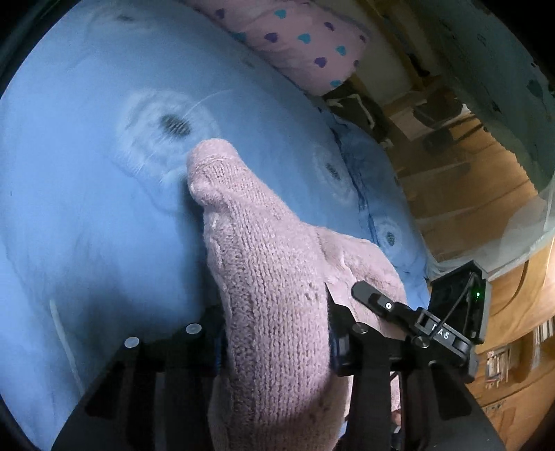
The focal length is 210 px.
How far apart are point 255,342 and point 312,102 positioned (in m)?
0.885

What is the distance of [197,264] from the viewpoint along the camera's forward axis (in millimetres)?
155

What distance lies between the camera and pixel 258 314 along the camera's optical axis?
8.2 centimetres

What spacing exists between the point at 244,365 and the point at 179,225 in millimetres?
118

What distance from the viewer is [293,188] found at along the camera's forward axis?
31.6cm

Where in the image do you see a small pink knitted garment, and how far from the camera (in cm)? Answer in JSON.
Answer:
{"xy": [271, 295], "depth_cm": 8.5}

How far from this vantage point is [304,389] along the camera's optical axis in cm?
6.8

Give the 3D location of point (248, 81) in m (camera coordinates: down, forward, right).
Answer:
(-0.327, 0.375, -0.058)

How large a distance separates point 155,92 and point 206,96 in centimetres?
8.4

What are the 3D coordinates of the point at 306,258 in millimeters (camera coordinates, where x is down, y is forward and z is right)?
(13, 101, 15)

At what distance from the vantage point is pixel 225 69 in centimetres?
32.4

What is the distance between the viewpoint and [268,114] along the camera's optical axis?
367 mm

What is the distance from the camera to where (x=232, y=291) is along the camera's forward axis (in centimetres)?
9.0

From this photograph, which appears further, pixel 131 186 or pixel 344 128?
pixel 344 128

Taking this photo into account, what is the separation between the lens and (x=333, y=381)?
0.074 m

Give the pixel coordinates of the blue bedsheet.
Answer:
[86, 207]

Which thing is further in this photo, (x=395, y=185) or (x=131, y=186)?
(x=395, y=185)

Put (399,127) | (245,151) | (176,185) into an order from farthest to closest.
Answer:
1. (399,127)
2. (245,151)
3. (176,185)

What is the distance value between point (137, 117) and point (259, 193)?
5.85 inches
